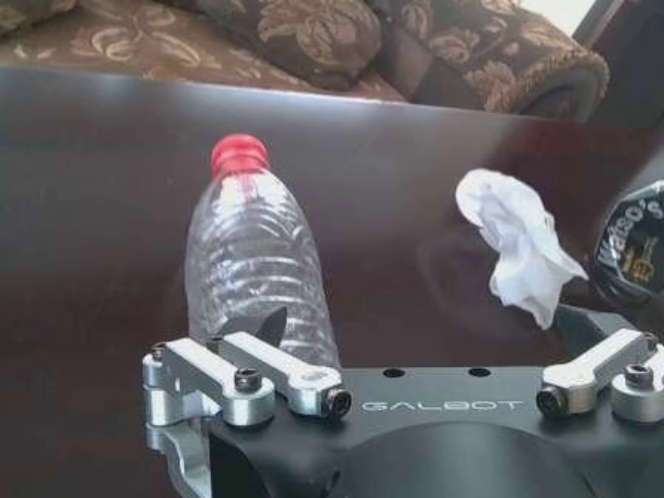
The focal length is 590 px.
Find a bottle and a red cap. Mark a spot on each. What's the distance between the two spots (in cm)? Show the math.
Bottle: pixel (253, 265), depth ≈ 24.8 cm
Red cap: pixel (236, 153), depth ≈ 32.4 cm
Gap in the image plane ≈ 5.8 cm
Depth gap = 32.4 − 24.8 = 7.6 cm
Total distance = √(gap in the image plane² + depth gap²) = √(5.8² + 7.6²) = 9.6 cm
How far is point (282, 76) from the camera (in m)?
1.275
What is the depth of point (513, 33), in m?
1.333
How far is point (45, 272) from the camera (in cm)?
27.1
